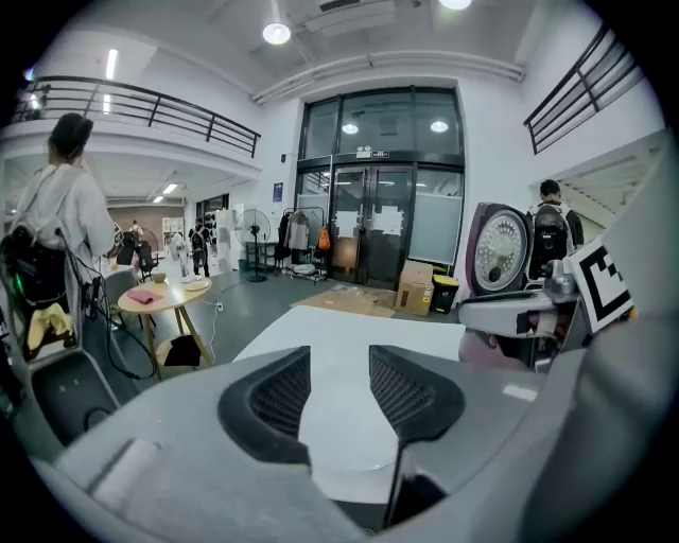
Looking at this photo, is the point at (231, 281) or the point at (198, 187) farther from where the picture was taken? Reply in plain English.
The point at (198, 187) is deeper.

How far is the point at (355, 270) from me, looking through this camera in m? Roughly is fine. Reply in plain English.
Approximately 3.3 meters.

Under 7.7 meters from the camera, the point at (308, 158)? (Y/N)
Y

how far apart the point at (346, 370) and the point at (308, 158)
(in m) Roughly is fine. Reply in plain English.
4.1 meters or so.

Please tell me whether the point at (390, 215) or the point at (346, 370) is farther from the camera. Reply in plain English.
My answer is the point at (390, 215).

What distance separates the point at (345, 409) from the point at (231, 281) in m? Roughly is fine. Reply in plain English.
Looks like 3.4 meters.

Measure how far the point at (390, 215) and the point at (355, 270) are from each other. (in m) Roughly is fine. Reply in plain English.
Just about 1.3 meters.

